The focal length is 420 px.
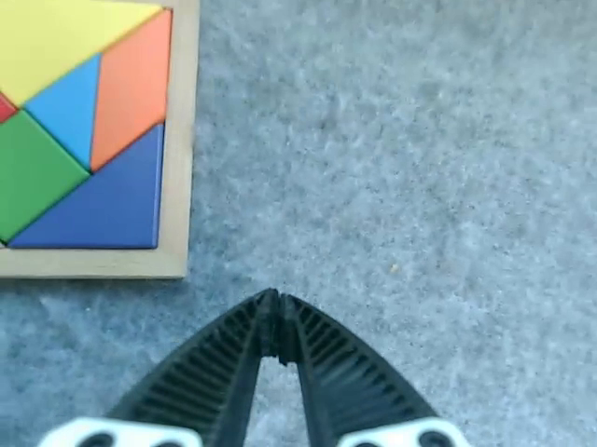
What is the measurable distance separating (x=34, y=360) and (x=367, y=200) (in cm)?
13.3

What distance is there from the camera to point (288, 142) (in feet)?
0.572

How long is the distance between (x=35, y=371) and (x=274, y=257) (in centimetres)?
8.8

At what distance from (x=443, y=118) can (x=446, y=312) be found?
0.086m

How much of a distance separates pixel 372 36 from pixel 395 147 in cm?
5.6

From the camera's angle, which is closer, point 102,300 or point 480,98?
point 102,300

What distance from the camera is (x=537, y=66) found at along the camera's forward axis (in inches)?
8.13

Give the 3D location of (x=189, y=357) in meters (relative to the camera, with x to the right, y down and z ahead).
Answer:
(-0.027, 0.030, 0.094)

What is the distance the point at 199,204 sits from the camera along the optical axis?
163 millimetres

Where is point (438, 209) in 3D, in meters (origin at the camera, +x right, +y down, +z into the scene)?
(0.055, -0.006, 0.179)

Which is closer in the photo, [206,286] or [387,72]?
[206,286]

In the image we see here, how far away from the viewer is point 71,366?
0.466 feet

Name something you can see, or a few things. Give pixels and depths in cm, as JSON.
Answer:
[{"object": "tray", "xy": [184, 139], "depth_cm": 16.0}]

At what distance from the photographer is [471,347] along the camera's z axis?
16.6cm

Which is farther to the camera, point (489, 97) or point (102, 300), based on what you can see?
point (489, 97)

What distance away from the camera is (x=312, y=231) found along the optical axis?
0.549 ft

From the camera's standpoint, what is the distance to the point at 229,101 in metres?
0.175

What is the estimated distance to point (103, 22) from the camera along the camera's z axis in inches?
6.55
